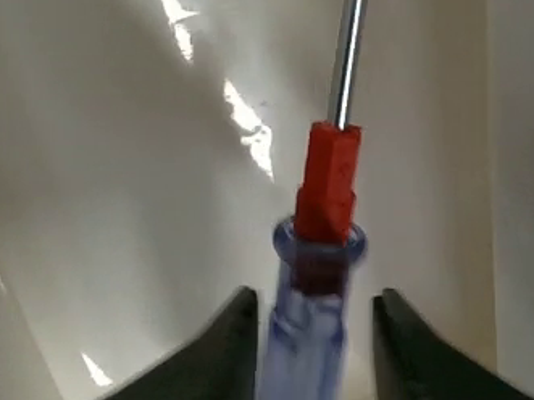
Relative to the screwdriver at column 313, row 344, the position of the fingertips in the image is higher.
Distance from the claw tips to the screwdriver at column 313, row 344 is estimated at 2.7 cm.
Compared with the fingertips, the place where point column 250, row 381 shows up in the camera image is lower.
